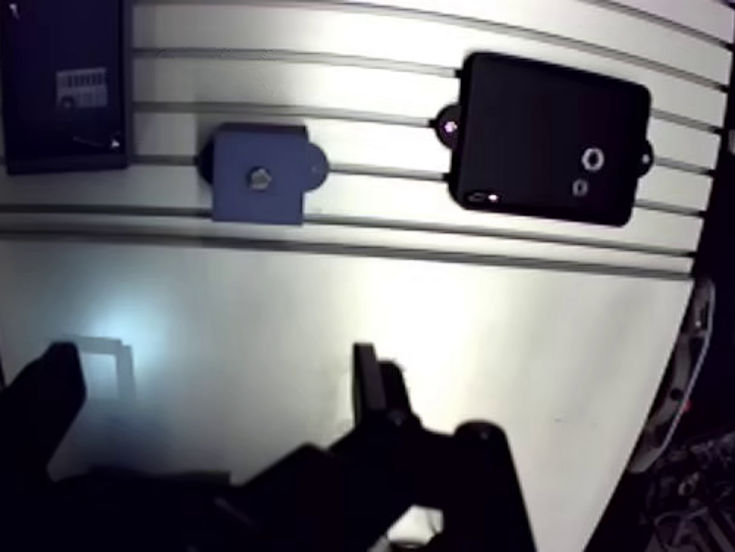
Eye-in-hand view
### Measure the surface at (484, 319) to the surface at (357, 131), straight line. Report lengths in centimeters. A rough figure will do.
Best guess: 23 cm.

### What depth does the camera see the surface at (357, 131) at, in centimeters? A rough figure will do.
Roughly 50 cm from the viewpoint.

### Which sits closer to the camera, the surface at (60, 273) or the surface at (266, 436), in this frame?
The nearer one is the surface at (60, 273).

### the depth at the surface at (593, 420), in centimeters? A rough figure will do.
It's about 65 cm away.

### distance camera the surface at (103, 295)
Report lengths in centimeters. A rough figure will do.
About 51 cm.

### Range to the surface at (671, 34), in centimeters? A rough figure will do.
The camera is 49 cm from the surface at (671, 34).

